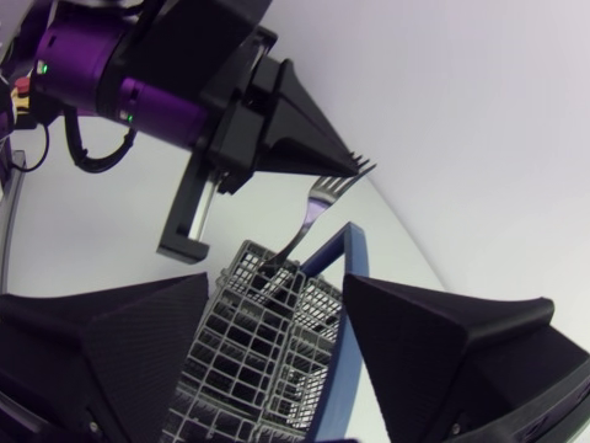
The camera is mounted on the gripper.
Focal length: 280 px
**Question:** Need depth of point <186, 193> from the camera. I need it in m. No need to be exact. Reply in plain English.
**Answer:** Around 0.12 m.

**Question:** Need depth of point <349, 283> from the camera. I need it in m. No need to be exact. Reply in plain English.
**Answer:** Around 0.10 m.

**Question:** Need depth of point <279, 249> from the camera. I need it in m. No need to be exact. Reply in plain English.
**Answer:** Around 0.47 m.

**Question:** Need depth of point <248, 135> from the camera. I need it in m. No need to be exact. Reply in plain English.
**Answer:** Around 0.13 m.

